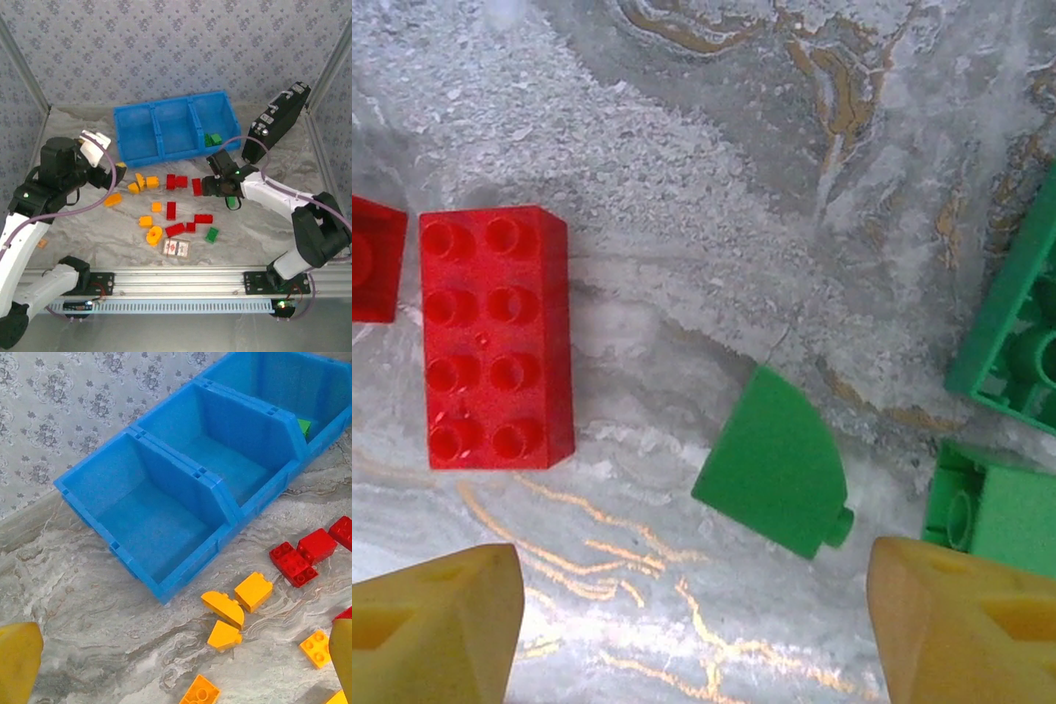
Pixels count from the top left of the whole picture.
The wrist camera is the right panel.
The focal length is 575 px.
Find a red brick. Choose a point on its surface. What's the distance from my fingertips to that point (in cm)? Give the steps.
Where the fingertips would meet: pixel (695, 570), depth ≈ 9.3 cm
Red brick: pixel (495, 338), depth ≈ 13.8 cm
Ahead = object depth − fingertip depth = 13.8 − 9.3 = 4.5 cm
Right of the fingertips ≈ -4.8 cm
Down from the fingertips ≈ -3.9 cm
Distance = √(ahead² + right² + down²) = √(4.5² + (-4.8)² + (-3.9)²) = 7.6 cm
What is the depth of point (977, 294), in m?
0.142
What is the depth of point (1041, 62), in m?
0.139
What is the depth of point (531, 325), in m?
0.137
